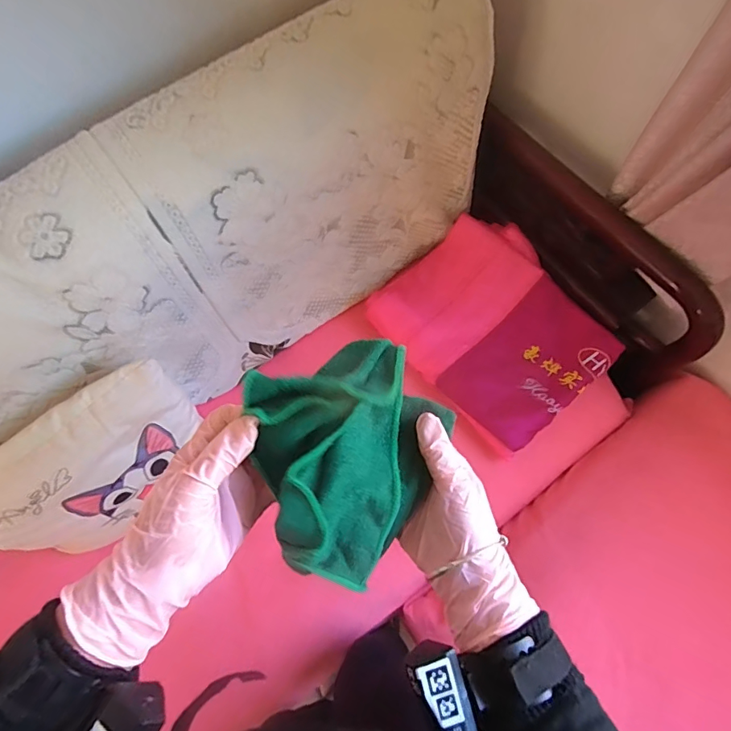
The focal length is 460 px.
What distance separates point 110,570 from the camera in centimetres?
28.3

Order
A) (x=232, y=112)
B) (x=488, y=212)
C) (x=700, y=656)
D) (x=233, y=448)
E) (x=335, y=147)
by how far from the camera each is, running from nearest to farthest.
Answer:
(x=233, y=448), (x=232, y=112), (x=335, y=147), (x=700, y=656), (x=488, y=212)

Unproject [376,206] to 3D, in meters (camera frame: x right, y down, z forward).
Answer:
(0.019, -0.277, 0.797)

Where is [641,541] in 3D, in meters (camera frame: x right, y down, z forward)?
(0.511, 0.326, 0.848)

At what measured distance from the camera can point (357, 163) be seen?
69.8 cm

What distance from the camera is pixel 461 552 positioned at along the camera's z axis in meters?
0.33

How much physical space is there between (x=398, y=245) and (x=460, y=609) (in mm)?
711

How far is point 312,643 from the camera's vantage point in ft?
2.64

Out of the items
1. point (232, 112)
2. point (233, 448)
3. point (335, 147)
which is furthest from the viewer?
point (335, 147)

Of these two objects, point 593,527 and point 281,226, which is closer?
point 281,226

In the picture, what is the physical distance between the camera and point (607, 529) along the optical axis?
854 mm

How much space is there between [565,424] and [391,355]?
0.70 m

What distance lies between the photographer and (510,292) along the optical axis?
882 mm

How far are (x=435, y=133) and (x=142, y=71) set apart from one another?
477 mm

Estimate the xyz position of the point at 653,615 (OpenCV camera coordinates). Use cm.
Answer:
(49.6, 43.1, 78.8)

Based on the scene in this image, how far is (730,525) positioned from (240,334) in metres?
0.97

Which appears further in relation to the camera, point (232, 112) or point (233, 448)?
point (232, 112)

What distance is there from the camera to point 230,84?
23.23 inches

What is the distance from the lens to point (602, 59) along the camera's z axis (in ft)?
2.47

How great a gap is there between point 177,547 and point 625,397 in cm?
96.8

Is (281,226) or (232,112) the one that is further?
(281,226)

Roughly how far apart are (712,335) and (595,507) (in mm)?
369

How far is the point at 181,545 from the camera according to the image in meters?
0.28
